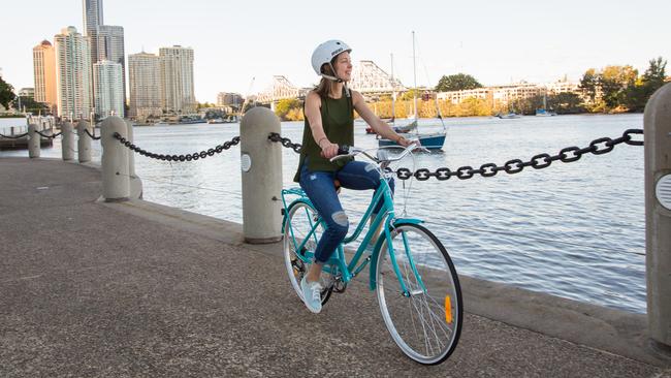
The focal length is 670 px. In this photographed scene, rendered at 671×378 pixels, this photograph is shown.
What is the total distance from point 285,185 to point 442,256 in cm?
2229

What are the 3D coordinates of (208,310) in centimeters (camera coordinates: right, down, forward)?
(-80, 76, 421)

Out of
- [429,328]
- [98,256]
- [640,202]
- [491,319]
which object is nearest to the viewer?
[429,328]

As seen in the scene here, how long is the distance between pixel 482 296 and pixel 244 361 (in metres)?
1.71

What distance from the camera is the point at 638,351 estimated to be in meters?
3.28

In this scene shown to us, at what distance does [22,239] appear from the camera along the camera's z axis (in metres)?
6.88

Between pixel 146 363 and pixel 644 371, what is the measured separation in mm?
2354

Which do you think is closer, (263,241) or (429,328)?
(429,328)

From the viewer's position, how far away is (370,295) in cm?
447

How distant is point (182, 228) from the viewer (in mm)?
7223

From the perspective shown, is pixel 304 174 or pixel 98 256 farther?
pixel 98 256

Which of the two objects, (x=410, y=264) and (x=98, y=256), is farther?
(x=98, y=256)

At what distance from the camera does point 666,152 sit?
3180 mm

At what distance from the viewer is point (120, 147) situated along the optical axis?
10.1 m

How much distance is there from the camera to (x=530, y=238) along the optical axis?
11586mm

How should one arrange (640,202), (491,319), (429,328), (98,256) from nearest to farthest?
(429,328), (491,319), (98,256), (640,202)

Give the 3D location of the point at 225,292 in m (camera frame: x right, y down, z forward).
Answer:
(-0.76, 0.71, 4.62)

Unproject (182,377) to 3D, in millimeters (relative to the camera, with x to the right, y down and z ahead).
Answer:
(-712, 875, 3113)

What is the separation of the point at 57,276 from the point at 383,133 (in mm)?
2968

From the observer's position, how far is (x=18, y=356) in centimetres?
340

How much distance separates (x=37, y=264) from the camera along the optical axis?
18.4ft

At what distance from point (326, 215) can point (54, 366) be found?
155 centimetres

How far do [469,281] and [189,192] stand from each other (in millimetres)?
16419
